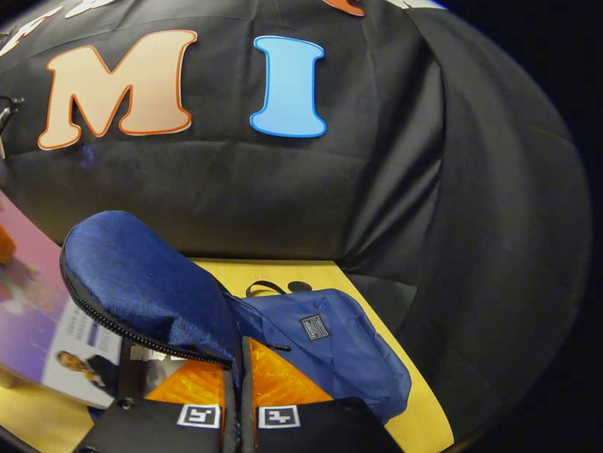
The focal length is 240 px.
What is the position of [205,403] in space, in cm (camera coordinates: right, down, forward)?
(-3.0, 7.5, 6.0)

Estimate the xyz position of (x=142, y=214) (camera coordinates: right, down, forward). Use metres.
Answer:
(-0.360, -0.037, 0.462)

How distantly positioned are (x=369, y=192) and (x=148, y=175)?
53.0 cm

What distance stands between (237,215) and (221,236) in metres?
0.076

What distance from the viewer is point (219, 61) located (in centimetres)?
37.1

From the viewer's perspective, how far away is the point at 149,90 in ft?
1.113

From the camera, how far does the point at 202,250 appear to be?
561 millimetres

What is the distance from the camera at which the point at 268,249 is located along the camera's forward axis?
610mm

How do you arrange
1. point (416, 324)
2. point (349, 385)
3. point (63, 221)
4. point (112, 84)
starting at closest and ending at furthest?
point (349, 385)
point (112, 84)
point (63, 221)
point (416, 324)

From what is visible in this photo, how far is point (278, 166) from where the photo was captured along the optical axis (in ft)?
1.680

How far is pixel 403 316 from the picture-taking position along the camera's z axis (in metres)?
0.701

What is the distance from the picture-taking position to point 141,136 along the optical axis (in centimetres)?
37.7

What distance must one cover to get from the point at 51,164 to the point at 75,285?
1.848ft

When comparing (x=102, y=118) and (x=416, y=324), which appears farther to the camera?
(x=416, y=324)

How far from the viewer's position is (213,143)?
0.443m

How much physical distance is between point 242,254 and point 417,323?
60.1 cm

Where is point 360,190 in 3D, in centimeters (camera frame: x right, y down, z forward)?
(15.6, -10.3, 59.8)

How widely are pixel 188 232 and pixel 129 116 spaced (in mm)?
338

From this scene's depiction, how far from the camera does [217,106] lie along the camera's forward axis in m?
0.414

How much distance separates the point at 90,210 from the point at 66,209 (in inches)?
3.17

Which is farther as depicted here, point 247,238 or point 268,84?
point 247,238

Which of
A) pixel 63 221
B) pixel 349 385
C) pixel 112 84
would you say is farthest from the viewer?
pixel 63 221
